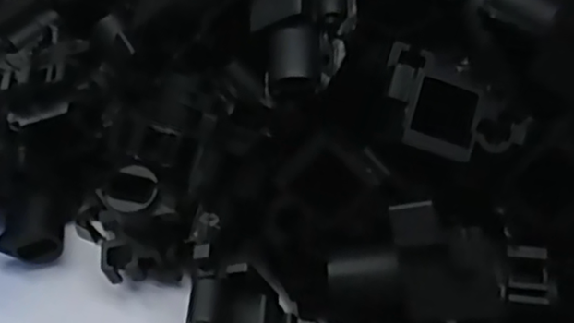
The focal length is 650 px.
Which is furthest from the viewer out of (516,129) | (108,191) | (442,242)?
(108,191)

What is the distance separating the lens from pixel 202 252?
1.025ft

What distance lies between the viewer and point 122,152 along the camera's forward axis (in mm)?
363

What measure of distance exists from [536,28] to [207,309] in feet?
0.649

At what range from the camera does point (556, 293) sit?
1.033ft

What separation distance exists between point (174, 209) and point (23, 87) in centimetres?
12.2

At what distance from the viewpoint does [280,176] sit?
0.308 meters

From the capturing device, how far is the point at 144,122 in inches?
14.18

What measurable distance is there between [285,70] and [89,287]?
17.3 cm

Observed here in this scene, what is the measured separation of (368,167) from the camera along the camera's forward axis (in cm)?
30.2

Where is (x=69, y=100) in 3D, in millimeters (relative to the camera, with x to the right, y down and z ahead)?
(-125, -35, 366)

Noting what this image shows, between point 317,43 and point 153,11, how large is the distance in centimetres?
10.2

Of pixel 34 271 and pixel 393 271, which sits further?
pixel 34 271

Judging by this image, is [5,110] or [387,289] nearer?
[387,289]

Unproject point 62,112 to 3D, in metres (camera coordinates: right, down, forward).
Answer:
(-0.129, -0.028, 0.368)

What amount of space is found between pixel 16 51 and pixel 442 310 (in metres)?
0.316

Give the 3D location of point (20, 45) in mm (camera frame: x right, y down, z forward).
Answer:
(-177, -77, 423)

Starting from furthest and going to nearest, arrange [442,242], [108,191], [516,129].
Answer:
[108,191], [516,129], [442,242]

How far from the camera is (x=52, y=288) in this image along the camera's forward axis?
382mm

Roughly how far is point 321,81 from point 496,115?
0.281 ft

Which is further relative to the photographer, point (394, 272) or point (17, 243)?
point (17, 243)

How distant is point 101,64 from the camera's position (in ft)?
1.327

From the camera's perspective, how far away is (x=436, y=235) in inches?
10.61
